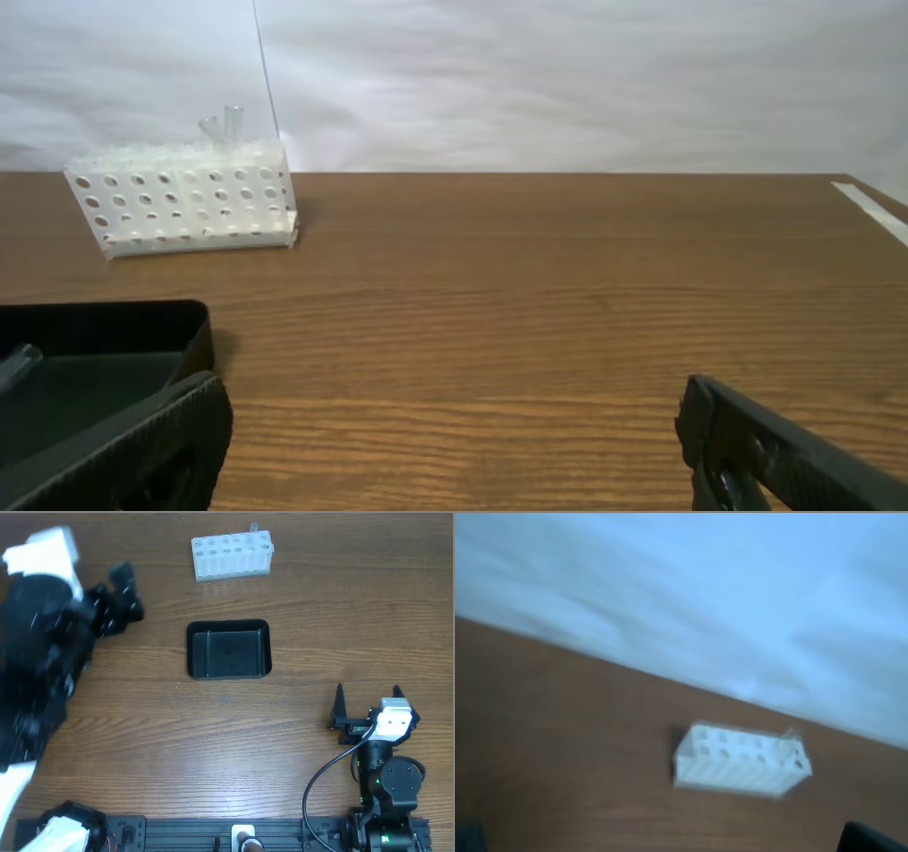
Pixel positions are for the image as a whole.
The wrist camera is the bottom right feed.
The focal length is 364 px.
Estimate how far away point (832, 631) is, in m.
0.553
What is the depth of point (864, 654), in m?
0.577
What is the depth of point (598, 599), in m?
0.558
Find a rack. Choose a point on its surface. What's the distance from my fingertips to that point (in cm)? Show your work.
Where the fingertips would meet: pixel (659, 844), depth ≈ 9.6 cm
Rack: pixel (743, 759), depth ≈ 50.3 cm
Ahead = object depth - fingertip depth = 50.3 - 9.6 = 40.7 cm
Right of the fingertips ≈ 11.7 cm
Down from the fingertips ≈ 3.3 cm
Total distance = √(ahead² + right² + down²) = √(40.7² + 11.7² + 3.3²) = 42.5 cm
